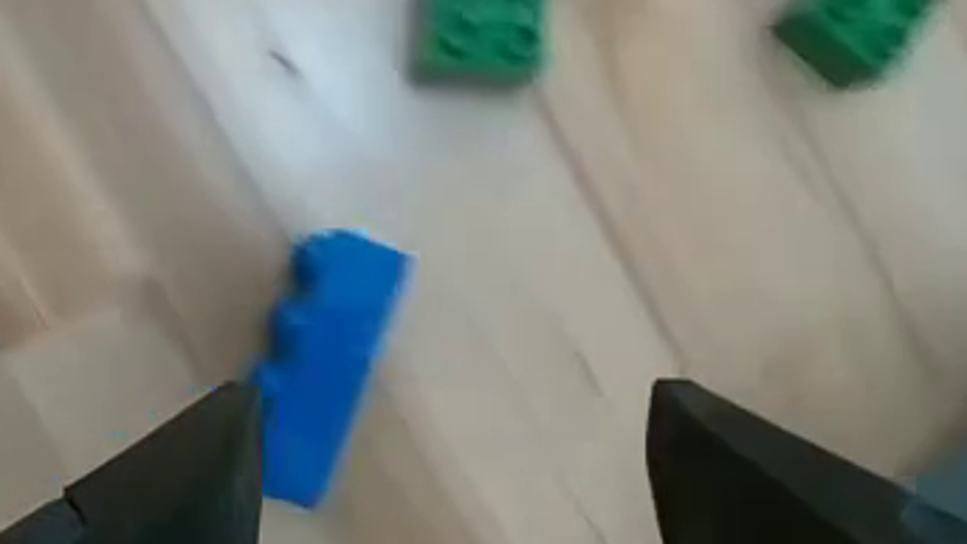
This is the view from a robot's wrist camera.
The side of the image the blue block @ (348, 274) must move toward to reach the green block @ (864, 4) is the right.
The way the green block @ (864, 4) must go, vertically in the frame, to land at the blue block @ (348, 274) is down.
